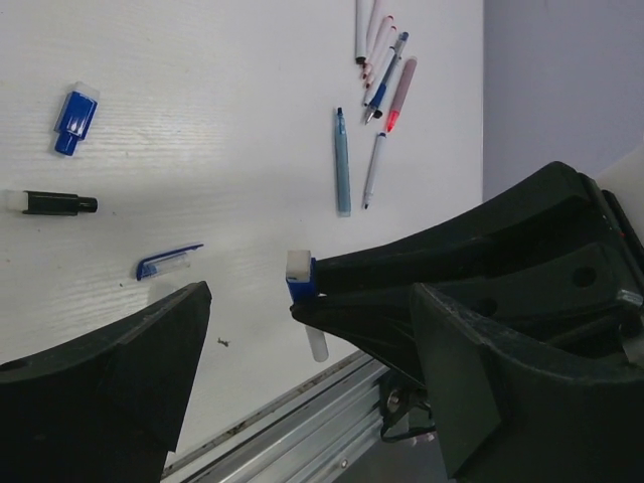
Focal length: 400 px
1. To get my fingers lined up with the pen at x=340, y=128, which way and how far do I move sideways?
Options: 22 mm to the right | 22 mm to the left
22 mm to the right
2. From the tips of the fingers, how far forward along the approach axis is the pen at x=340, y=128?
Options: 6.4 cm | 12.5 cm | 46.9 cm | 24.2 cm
24.2 cm
